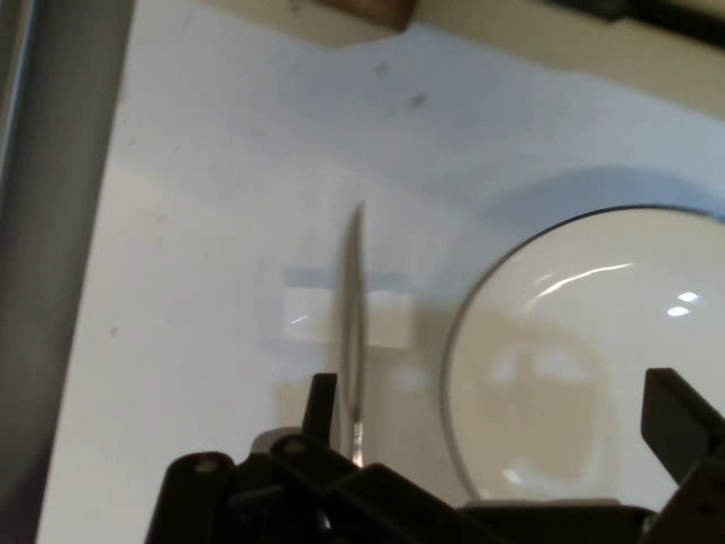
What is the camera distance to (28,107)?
0.480 meters

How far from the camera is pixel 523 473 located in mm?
358

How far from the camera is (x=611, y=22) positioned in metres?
0.299

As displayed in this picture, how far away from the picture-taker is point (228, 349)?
0.404 meters

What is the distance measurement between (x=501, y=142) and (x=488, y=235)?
0.050 meters

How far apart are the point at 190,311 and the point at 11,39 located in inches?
8.96

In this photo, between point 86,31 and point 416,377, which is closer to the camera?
point 416,377

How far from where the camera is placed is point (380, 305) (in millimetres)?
382

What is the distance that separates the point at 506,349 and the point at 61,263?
1.030ft

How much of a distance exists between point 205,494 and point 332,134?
304 mm

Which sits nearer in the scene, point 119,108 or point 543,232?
point 543,232

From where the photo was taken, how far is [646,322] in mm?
344

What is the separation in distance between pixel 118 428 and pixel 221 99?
0.209 m

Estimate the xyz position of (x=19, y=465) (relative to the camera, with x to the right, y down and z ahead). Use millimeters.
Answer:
(-241, 137, 487)

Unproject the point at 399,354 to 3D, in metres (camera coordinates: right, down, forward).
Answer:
(0.020, 0.046, 0.379)

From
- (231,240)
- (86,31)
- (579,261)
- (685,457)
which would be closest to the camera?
(685,457)

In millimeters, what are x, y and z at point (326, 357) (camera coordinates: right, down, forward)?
(-21, 49, 390)

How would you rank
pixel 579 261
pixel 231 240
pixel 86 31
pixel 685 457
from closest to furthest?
pixel 685 457 → pixel 579 261 → pixel 231 240 → pixel 86 31

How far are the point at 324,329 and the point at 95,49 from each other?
25.6 cm

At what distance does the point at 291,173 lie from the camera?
0.399m

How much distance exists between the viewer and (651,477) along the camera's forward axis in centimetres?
34.4

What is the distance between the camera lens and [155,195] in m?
0.419

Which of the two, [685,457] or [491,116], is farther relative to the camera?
[491,116]
